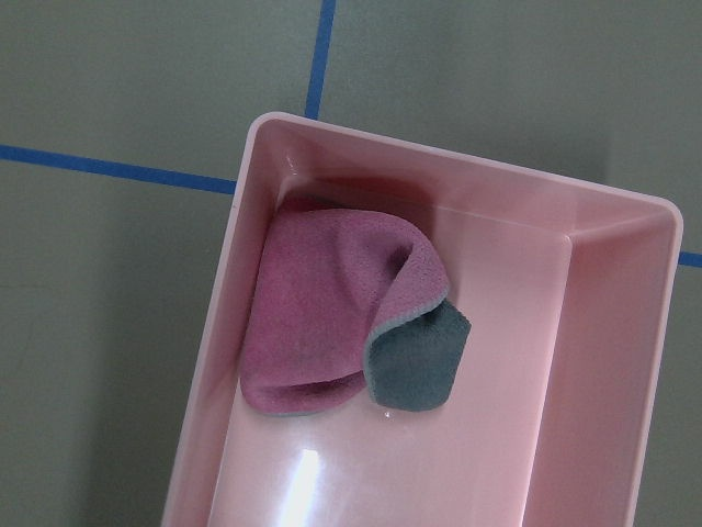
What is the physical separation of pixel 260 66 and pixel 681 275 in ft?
1.162

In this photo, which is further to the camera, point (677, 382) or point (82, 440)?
point (677, 382)

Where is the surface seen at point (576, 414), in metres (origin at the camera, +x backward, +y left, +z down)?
(-0.339, -0.150, 0.102)

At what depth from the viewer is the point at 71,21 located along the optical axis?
0.365 meters

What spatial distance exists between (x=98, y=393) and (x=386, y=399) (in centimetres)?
20.2

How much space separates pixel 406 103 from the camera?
37.8 centimetres

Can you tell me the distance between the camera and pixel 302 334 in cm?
33.7

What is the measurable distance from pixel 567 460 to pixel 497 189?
187 millimetres

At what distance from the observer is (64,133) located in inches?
14.22

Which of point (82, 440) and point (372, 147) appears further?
point (82, 440)

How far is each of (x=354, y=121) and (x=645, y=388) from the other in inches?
10.06

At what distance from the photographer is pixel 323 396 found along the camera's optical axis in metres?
0.344

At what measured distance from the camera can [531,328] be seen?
37.5 centimetres

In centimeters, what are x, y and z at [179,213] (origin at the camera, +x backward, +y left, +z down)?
(-36.4, 12.4, -3.5)

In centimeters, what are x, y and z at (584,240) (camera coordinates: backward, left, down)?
(-36.7, -16.8, -1.5)

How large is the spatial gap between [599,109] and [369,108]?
17.7 centimetres

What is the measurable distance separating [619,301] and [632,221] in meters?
0.051

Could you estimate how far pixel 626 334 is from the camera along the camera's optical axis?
310 mm

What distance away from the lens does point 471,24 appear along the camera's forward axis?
15.11 inches

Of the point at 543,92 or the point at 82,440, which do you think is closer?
the point at 82,440

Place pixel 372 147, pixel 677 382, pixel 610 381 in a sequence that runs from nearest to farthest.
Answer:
pixel 372 147 → pixel 610 381 → pixel 677 382

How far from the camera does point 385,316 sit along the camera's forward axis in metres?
0.284

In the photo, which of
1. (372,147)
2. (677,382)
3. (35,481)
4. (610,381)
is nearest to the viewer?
(372,147)
